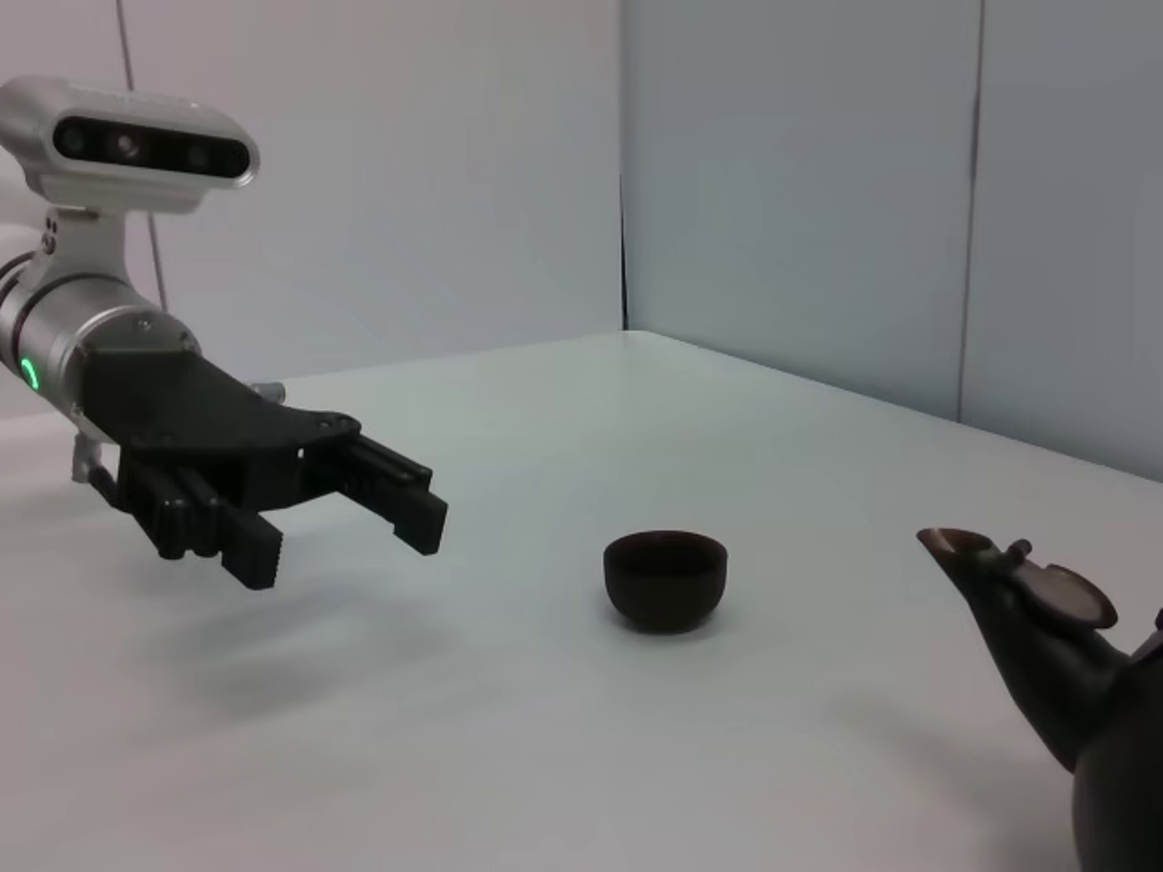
Is the teacup small enough across to fit a 1 inch opening?
=> no
The teacup is how far from the camera? Use a full sentence.
=> The camera's distance to the teacup comes out to 18.3 inches.
The teacup at (x=667, y=574) and the spout at (x=1020, y=616): distance? Use a full sentence.
=> The actual distance between the teacup and the spout is close to 7.5 inches.
